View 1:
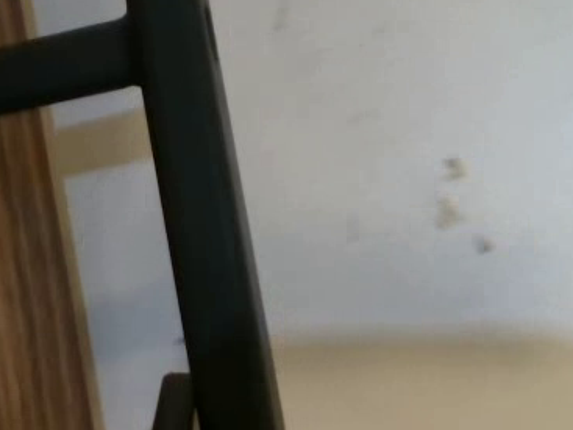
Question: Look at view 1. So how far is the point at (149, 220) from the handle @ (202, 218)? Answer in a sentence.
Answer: The handle @ (202, 218) lies at a distance from the point at (149, 220) of about 8.7 cm.

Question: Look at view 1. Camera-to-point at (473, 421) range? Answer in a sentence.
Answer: The depth at the point at (473, 421) is 23.7 cm.

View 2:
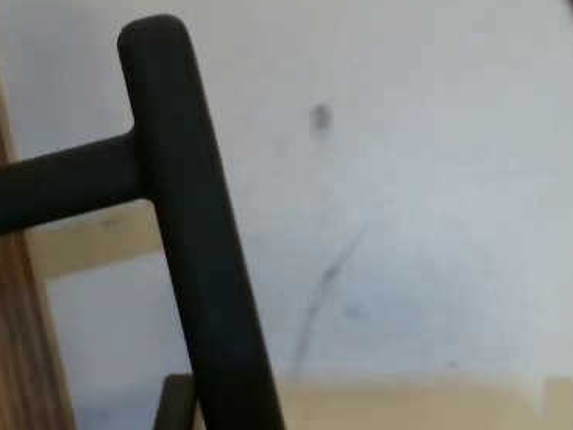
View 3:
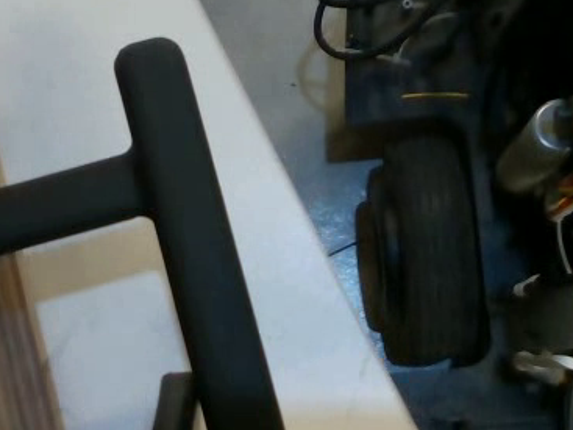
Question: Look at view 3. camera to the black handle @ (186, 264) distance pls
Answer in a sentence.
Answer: The black handle @ (186, 264) lies at roughly 17.5 cm from the camera.

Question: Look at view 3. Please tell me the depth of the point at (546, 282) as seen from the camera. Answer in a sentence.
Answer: The point at (546, 282) has a depth from the camera of 55.1 cm.

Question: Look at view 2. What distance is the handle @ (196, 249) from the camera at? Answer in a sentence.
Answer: The range from the camera to the handle @ (196, 249) is 17.1 cm.

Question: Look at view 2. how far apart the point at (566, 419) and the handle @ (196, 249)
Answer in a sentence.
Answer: The Euclidean distance from the point at (566, 419) to the handle @ (196, 249) measures 11.9 cm.

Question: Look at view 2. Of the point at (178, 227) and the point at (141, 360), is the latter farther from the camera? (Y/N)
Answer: Y.

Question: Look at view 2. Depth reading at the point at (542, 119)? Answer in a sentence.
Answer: Measured from the camera, the point at (542, 119) is 24.9 cm away.

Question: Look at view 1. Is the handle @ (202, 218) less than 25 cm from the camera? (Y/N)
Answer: Y.

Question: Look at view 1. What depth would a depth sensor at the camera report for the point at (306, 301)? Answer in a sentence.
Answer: Measured from the camera, the point at (306, 301) is 24.5 cm away.

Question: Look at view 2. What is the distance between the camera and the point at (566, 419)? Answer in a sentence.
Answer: Along the camera's viewing axis, the point at (566, 419) is 24.1 cm out.

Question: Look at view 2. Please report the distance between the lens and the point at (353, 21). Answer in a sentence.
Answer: The distance from the camera to the point at (353, 21) comes out to 25.4 cm.

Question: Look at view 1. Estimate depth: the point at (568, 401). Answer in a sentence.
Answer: Measured from the camera, the point at (568, 401) is 23.4 cm away.

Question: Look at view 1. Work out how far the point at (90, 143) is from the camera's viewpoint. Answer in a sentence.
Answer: The camera is separated from the point at (90, 143) by 25.5 cm.

